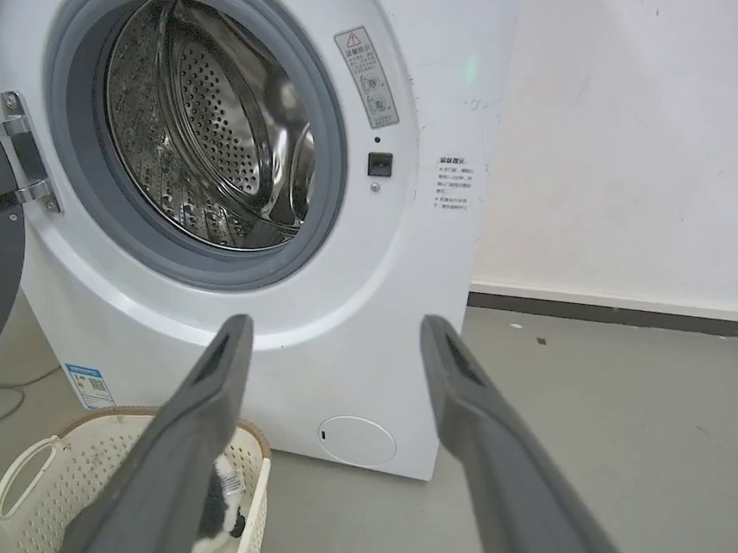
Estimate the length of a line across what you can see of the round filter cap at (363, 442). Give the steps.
True size ~ 11.4 cm
Edge pixels: (318, 432), (395, 450)
Apparent size = sqrt((395 - 318)**2 + (450 - 432)**2) = 79 px
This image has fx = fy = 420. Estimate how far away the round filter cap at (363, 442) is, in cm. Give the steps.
Distance from the camera = focal length * true size / apparent size = 420 * 11.4 / 79 = 60.6 cm
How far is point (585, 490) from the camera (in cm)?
61.3
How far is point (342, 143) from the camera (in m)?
0.400
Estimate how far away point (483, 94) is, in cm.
32.8
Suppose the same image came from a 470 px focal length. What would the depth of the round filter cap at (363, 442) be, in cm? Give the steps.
Distance from the camera = focal length * true size / apparent size = 470 * 11.4 / 79 = 67.8 cm
